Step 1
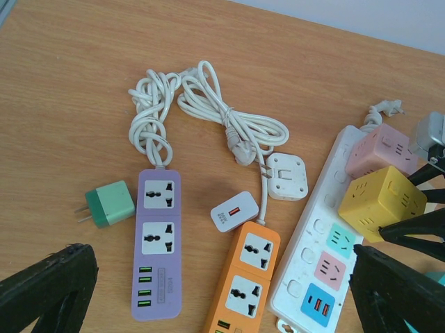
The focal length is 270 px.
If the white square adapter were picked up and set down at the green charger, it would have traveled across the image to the left.
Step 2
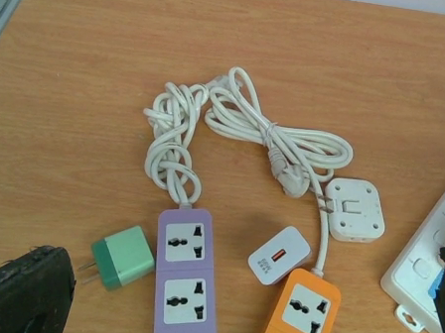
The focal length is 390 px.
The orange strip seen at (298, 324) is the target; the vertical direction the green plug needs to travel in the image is down.
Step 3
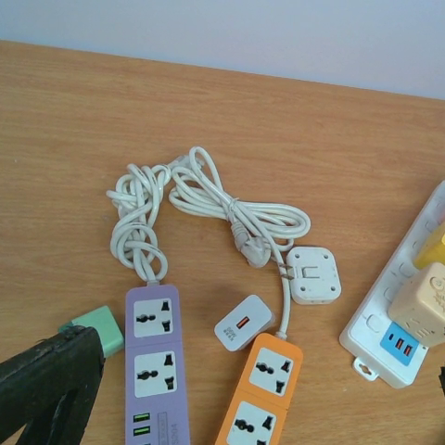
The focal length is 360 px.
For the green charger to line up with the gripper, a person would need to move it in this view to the right.
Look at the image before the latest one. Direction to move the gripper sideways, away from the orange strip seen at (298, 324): left.
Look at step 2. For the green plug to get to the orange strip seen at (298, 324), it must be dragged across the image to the right.
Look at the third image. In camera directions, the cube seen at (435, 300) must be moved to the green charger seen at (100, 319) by 0.31 m to the left, 0.01 m down and 0.01 m back.
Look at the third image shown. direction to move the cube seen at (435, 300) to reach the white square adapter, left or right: left
